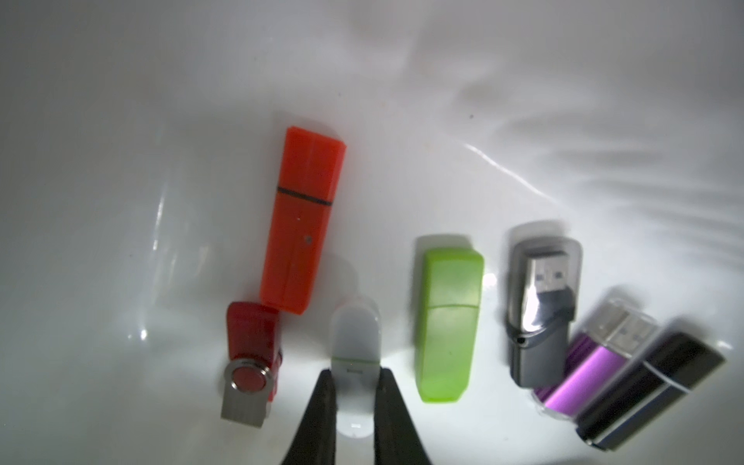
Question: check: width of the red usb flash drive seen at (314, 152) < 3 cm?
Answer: Yes

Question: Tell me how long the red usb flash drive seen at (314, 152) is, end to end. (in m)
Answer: Maybe 0.055 m.

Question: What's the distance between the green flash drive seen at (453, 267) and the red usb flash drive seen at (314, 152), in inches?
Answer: Looks like 2.2 in.

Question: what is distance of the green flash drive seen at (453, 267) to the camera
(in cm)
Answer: Around 8.5 cm.

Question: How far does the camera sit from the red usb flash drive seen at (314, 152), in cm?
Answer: Depth: 7.4 cm.

